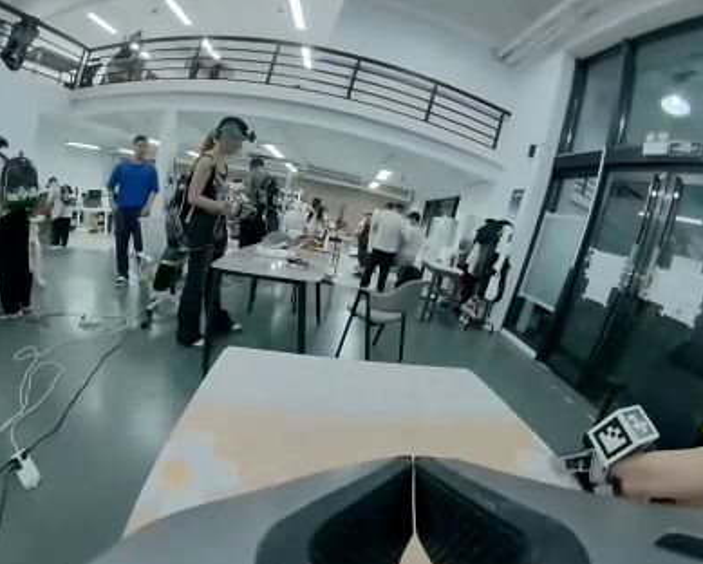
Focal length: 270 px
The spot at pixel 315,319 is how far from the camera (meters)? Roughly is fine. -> 2.9 meters
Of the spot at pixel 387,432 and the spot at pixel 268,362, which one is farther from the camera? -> the spot at pixel 268,362
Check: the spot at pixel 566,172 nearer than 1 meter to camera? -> no
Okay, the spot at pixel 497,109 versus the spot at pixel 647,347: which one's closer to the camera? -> the spot at pixel 647,347
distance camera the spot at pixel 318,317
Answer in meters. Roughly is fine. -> 2.8 meters
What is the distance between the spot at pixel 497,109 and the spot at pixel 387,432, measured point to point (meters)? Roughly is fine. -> 5.4 meters
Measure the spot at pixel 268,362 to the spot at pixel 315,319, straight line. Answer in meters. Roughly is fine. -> 2.3 meters
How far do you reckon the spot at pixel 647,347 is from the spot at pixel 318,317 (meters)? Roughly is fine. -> 3.2 meters
